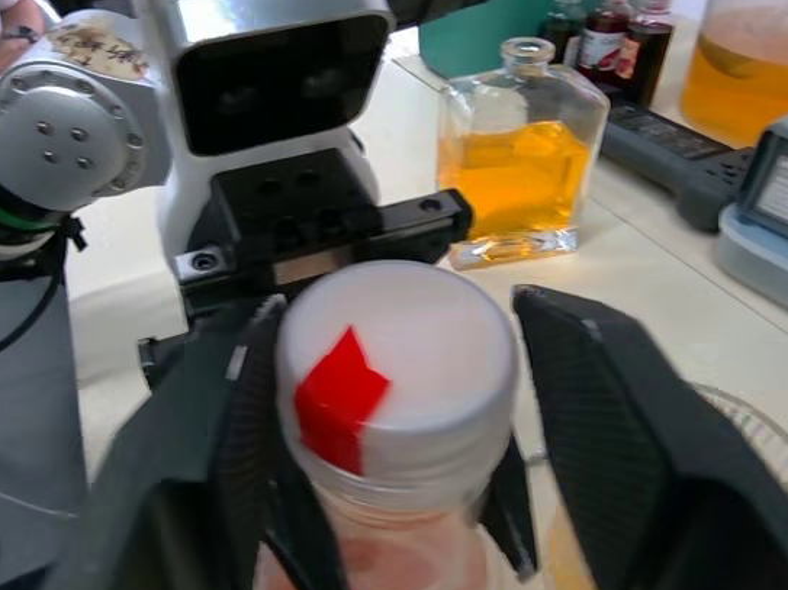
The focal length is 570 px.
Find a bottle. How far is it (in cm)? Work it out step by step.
Location: (523, 125)
Edge pixels: (523, 38), (523, 258)
Size in pixels = 258 − 38 = 220 px
Actual size ≈ 14.3 cm
Distance = focal length × actual size / size in pixels = 570 × 14.3 / 220 = 37.0 cm
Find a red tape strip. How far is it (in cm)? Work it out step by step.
Location: (341, 390)
Edge pixels: (322, 458), (357, 338)
Size in pixels = √((357 − 322)² + (458 − 338)²) = 125 px
Actual size ≈ 2.0 cm
Distance = focal length × actual size / size in pixels = 570 × 2.0 / 125 = 9.1 cm
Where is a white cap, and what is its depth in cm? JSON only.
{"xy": [396, 352], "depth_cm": 9.3}
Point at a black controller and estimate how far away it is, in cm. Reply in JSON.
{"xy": [703, 171], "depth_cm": 39.9}
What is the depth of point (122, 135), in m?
0.206
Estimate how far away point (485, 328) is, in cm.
9.7
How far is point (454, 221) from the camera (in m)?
0.152
